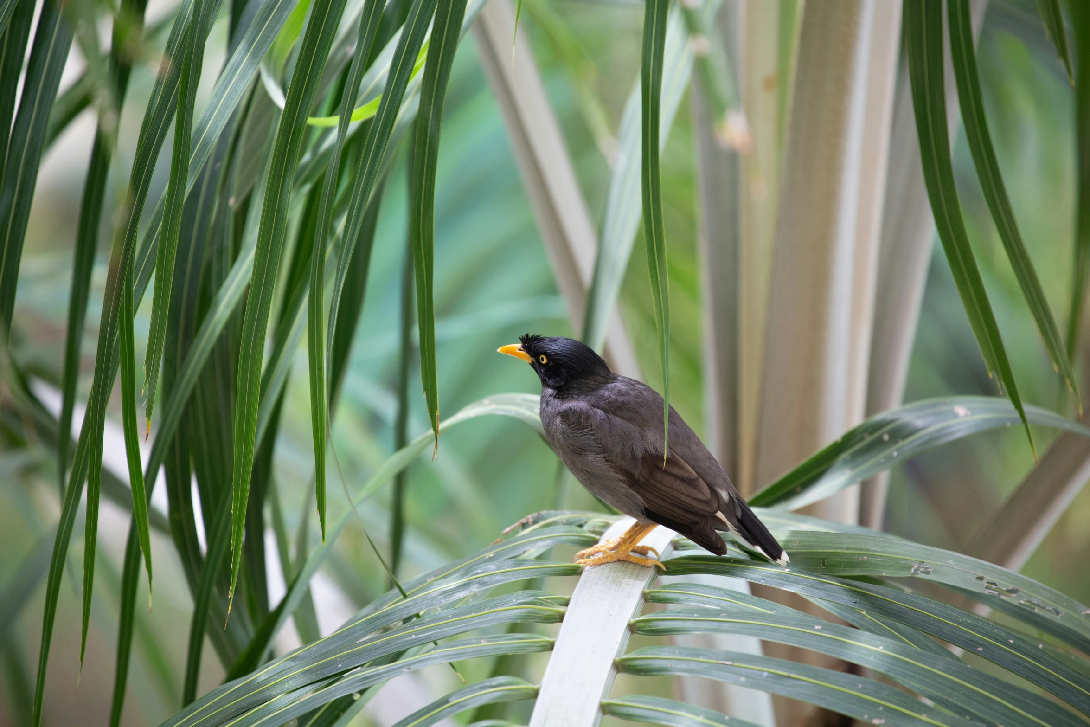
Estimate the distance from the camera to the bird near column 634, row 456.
I'd say 52.9 centimeters.
